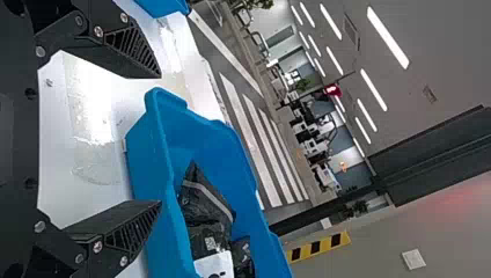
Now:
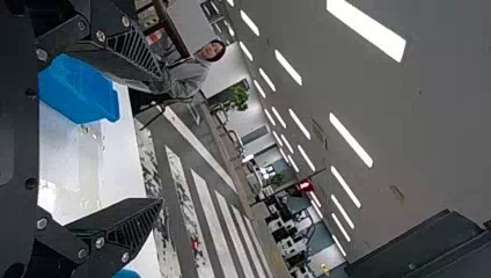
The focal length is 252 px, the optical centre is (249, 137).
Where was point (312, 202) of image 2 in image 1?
[336, 106]
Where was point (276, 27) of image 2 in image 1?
out of view
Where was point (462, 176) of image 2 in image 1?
out of view
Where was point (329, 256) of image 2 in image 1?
[348, 156]
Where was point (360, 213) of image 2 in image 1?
[385, 116]
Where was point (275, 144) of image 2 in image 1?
[301, 46]
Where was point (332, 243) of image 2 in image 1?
[353, 145]
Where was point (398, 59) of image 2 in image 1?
out of view
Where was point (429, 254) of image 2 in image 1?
[451, 144]
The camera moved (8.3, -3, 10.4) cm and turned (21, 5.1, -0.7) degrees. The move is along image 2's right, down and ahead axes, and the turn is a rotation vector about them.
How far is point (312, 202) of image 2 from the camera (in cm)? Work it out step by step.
In image 1: (336, 106)
Lens distortion: small
With the camera's turn undone = (336, 106) rotated by (-21, -5.1, 0.7) degrees = (313, 200)
Disparity in y = 200 - 202 = -2 px, too small to triangulate
Estimated depth ≈ 951.1 cm
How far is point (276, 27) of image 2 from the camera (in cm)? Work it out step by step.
In image 1: out of view, so can't triangulate
Estimated depth ≈ 524.7 cm
